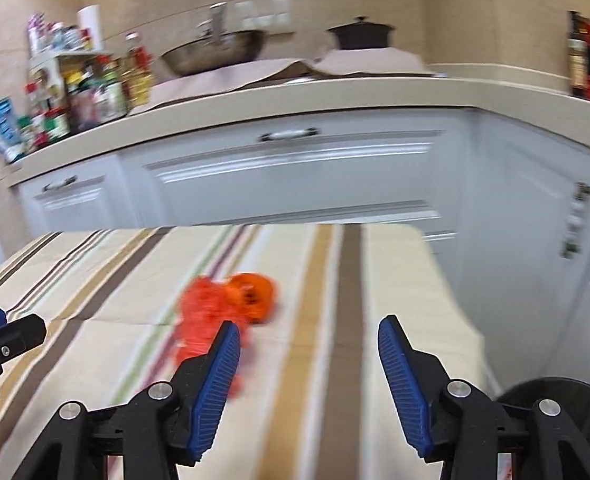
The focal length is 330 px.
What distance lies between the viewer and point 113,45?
98.2cm

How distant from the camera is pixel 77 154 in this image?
630 millimetres

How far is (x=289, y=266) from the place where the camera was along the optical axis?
348 millimetres

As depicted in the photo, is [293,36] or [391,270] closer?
[391,270]

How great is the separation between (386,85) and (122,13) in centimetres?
111.2

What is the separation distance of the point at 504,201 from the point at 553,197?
0.159 m

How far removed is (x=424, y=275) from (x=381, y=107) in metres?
0.436

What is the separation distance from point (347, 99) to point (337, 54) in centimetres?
25.1

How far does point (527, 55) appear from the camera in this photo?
57.5 centimetres

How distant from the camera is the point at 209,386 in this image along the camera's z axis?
7.9cm

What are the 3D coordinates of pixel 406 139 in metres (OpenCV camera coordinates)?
(0.239, -0.218, 0.646)

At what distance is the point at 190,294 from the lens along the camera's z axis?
24.3 centimetres

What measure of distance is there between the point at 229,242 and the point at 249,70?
1.516 ft

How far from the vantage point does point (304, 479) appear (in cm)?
14.7

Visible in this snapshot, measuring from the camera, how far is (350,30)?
2.475 ft

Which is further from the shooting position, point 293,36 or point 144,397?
point 293,36

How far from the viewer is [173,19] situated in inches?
37.66

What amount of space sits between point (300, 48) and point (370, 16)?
0.291 m

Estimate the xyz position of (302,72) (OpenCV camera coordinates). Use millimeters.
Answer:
(13, -360, 631)

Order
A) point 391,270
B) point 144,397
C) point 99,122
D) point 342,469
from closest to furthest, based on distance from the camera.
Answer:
point 144,397
point 342,469
point 391,270
point 99,122

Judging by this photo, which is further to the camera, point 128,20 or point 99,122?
point 128,20

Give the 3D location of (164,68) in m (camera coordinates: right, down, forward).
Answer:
(-0.434, -0.565, 0.901)

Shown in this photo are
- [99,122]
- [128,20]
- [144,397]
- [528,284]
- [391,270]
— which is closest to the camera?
[144,397]
